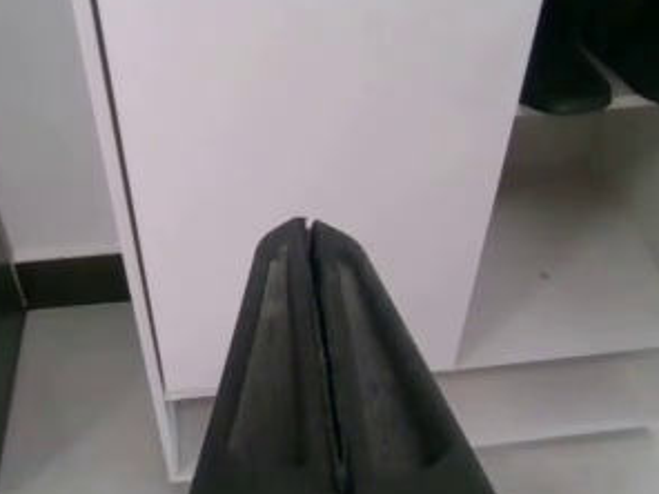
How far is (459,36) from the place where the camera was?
43.6cm

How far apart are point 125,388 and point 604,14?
0.585 metres

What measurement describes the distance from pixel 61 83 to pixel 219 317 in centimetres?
31.9

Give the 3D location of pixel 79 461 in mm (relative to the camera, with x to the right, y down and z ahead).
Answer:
(-253, 217, 701)

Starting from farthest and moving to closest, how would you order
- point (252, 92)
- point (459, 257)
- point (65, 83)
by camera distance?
point (65, 83), point (459, 257), point (252, 92)

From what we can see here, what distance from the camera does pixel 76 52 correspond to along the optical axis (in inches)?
26.83

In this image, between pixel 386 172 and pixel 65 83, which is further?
pixel 65 83

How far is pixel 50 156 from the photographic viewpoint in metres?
0.745

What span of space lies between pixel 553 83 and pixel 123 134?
0.317 meters

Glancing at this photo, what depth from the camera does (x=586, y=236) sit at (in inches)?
30.26

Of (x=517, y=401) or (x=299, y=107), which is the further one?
(x=517, y=401)

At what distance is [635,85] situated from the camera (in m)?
0.580

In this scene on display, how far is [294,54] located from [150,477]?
460 mm

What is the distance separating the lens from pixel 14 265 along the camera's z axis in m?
0.816

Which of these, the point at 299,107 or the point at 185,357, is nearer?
the point at 299,107

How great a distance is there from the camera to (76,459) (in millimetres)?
703

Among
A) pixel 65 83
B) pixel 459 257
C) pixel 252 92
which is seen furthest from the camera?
pixel 65 83

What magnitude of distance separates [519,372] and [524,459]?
0.302ft

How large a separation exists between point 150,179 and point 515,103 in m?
0.235

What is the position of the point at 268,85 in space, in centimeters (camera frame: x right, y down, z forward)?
(-3.8, -9.6, 43.5)

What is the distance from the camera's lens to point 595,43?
627 mm

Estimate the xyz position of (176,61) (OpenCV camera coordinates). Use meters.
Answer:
(-0.089, -0.107, 0.415)

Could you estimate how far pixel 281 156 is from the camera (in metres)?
0.469
